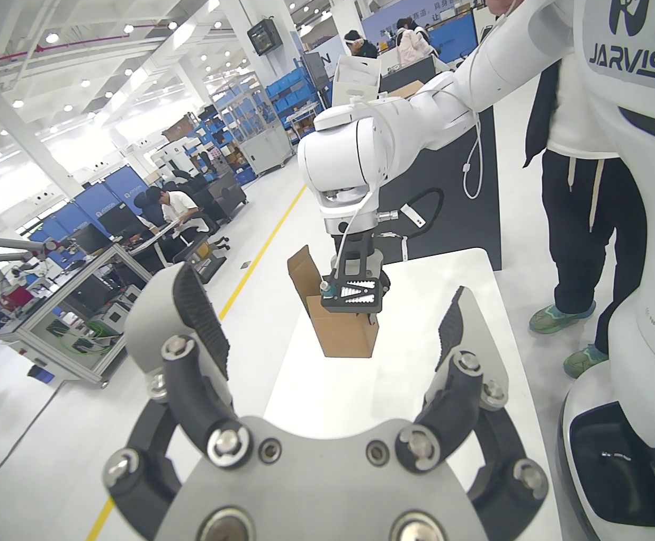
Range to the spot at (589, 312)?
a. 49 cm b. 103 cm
b
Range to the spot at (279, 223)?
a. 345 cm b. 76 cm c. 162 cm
a
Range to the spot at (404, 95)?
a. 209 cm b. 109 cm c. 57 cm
b
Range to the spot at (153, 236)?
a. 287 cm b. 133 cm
a
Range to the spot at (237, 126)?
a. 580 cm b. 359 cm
a
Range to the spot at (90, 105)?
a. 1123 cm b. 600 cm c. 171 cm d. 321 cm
b
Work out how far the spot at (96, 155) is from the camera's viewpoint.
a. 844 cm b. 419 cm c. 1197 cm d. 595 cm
d
